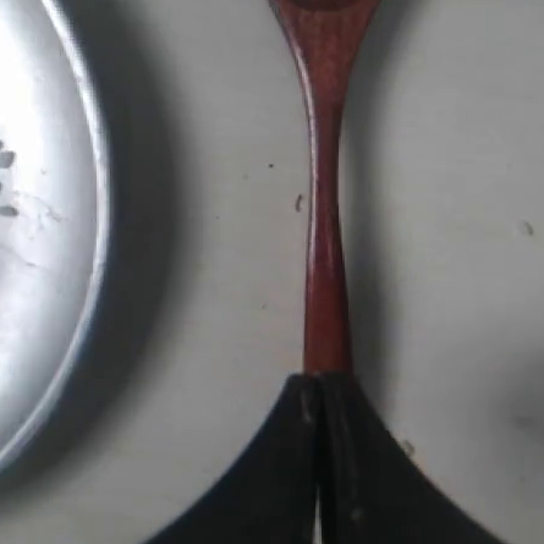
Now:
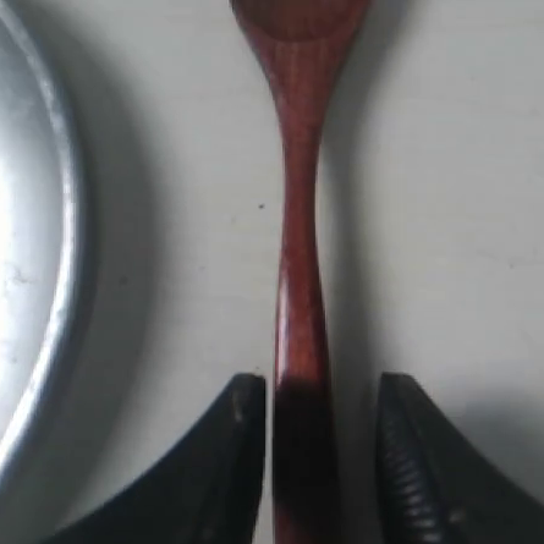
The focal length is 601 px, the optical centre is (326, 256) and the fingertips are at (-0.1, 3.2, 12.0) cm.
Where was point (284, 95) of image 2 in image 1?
[308, 72]
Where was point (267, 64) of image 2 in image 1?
[292, 36]
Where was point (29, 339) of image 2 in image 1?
[69, 273]
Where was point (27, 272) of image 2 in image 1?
[59, 211]
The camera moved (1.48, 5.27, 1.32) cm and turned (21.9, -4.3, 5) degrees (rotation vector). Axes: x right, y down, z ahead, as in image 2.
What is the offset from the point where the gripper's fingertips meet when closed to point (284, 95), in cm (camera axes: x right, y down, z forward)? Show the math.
Match in image 1: (308, 72)
Lens distortion: small
Corrected for the turn = (308, 72) rotated by (-21.9, 4.3, -5) degrees = (348, 307)
Disparity in y = 307 - 95 = 212 px
Pixels from centre = 307 - 256 = 51 px
Depth = (focal length * move down - pixels from centre * move ahead) / disparity = (601 * 5.27 - 51 * 1.32) / 212 = (3167.27 - 67.32) / 212 = 3099.95 / 212 = 14.6 cm
Right of the camera = (x - centre x) * depth / focal length = (284 - 326) * 14.6 / 601 = -1.0 cm
Down from the camera = (y - centre y) * depth / focal length = (95 - 256) * 14.6 / 601 = -3.9 cm
Offset = (right, down, depth) - fingertips = (-1.0, -3.9, 14.6) - (-0.1, 3.2, 12.0) = (-0.9, -7.1, 2.6) cm
Is that point where the fingertips would close? no
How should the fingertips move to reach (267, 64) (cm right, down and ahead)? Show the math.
Match in image 1: (292, 36)
Lens distortion: small
Corrected for the turn = (292, 36) rotated by (-21.9, 4.3, -5) degrees = (330, 276)
Disparity in y = 276 - 64 = 212 px
Pixels from centre = 276 - 256 = 20 px
Depth = (focal length * move down - pixels from centre * move ahead) / disparity = (601 * 5.27 - 20 * 1.32) / 212 = (3167.27 - 26.4) / 212 = 3140.87 / 212 = 14.8 cm
Right of the camera = (x - centre x) * depth / focal length = (267 - 326) * 14.8 / 601 = -1.5 cm
Down from the camera = (y - centre y) * depth / focal length = (64 - 256) * 14.8 / 601 = -4.7 cm
Offset = (right, down, depth) - fingertips = (-1.5, -4.7, 14.8) - (-0.1, 3.2, 12.0) = (-1.4, -7.9, 2.8) cm
Is that point where the fingertips would close? no
